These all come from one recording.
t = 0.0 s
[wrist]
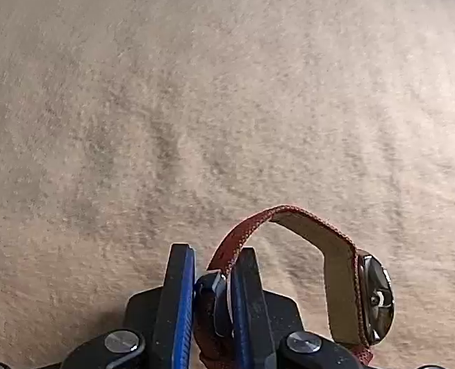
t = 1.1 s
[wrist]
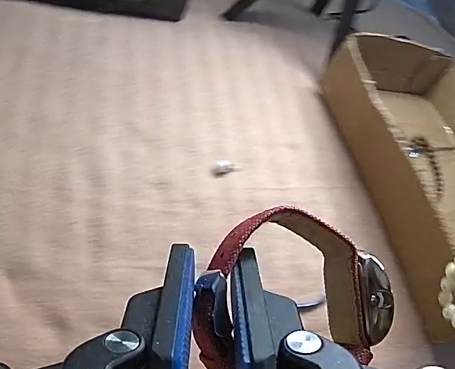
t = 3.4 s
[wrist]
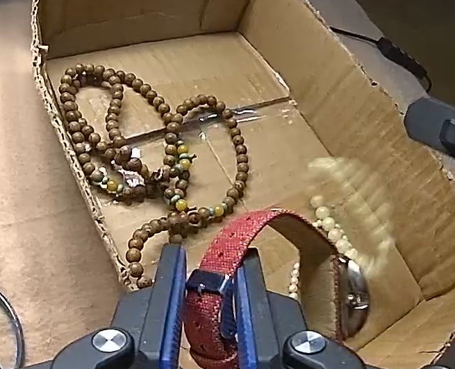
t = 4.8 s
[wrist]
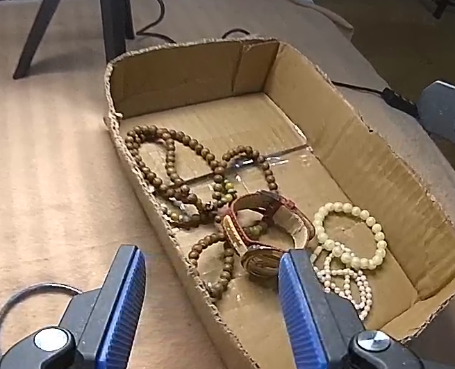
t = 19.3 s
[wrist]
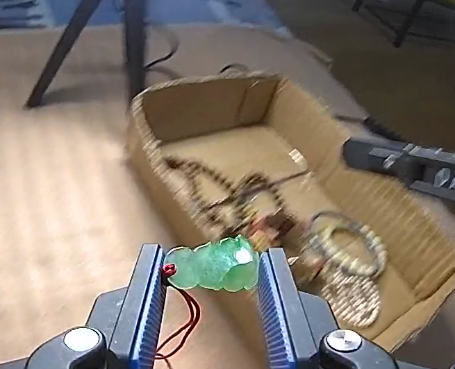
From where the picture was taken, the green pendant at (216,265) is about twelve centimetres away.
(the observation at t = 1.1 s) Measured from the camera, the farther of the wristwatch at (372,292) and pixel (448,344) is pixel (448,344).
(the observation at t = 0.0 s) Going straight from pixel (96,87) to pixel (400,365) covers seventeen centimetres.
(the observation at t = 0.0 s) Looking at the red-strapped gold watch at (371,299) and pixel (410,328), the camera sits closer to the red-strapped gold watch at (371,299).
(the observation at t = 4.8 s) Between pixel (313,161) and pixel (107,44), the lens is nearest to pixel (107,44).
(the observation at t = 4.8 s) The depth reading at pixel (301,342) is nine centimetres.
